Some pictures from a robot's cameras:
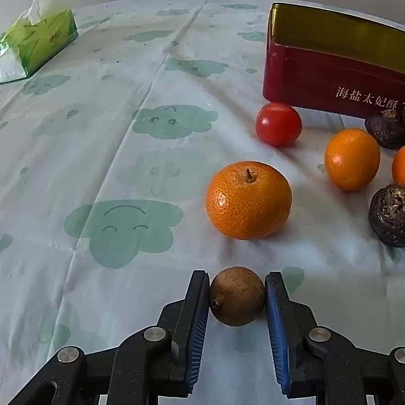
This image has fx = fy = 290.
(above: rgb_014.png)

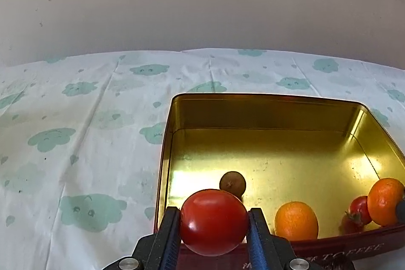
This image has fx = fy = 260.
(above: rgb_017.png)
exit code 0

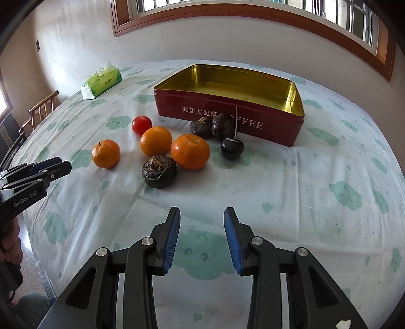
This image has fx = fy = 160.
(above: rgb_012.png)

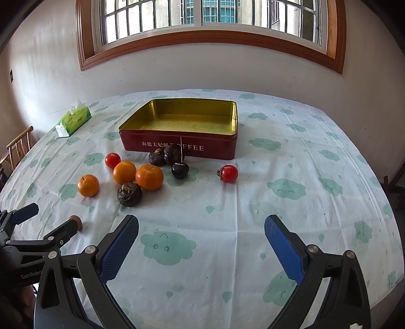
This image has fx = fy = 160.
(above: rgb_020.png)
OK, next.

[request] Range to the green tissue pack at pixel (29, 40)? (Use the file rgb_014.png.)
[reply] The depth is 252 mm.
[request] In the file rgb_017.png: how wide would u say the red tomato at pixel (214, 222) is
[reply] Roughly 28 mm.
